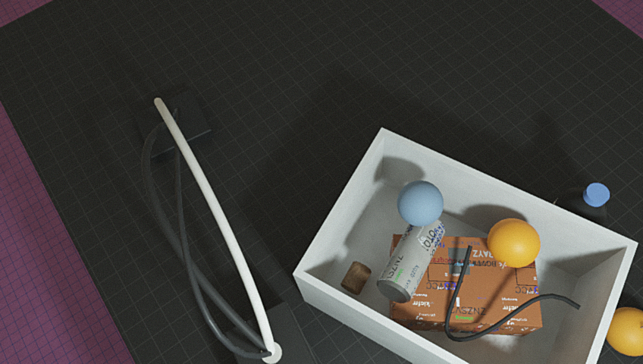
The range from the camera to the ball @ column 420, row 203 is 71 centimeters.
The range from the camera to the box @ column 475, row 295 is 74 centimeters.
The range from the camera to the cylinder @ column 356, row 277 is 82 centimeters.
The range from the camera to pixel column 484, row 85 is 100 centimeters.
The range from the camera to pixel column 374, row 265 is 86 centimeters.
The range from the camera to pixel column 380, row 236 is 88 centimeters.
